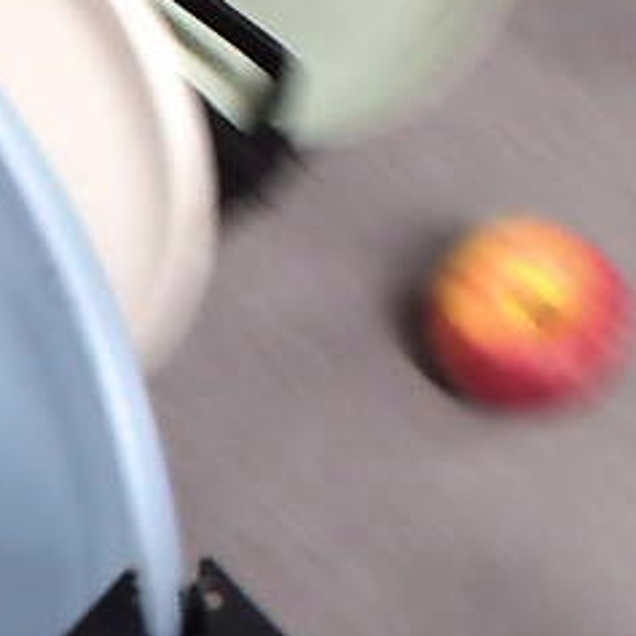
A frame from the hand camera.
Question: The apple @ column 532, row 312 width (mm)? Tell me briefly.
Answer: The estimated width of the apple @ column 532, row 312 is 80 mm.

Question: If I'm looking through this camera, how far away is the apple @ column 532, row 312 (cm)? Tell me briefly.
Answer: The range from the camera to the apple @ column 532, row 312 is 47.3 cm.

